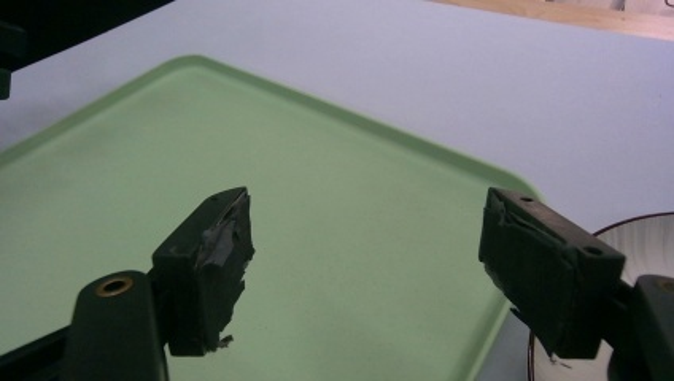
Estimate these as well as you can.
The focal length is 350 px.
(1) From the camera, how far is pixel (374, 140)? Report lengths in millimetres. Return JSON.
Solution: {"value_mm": 256}
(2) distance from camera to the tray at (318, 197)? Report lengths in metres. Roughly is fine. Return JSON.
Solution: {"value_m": 0.23}
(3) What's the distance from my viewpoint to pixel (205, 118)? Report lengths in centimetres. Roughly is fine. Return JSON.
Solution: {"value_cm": 30}
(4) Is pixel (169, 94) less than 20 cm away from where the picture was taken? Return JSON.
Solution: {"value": false}
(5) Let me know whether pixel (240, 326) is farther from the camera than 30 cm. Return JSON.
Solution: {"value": false}
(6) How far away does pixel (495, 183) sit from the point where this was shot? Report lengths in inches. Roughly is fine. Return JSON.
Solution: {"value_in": 8}
